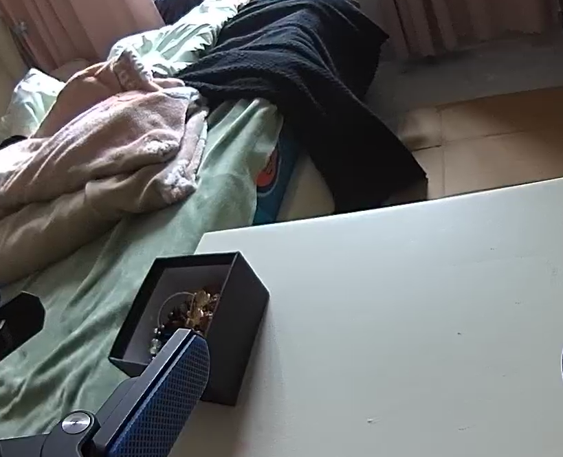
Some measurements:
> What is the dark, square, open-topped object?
A box
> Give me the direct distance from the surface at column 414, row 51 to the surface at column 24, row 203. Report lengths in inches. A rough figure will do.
56 inches.
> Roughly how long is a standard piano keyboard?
About 1.2 metres
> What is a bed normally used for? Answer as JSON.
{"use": "sleeping"}
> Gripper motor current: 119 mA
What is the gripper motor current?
The gripper motor current is 119 mA.
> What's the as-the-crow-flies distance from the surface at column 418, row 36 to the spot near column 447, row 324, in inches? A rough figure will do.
57 inches.
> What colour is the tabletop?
White
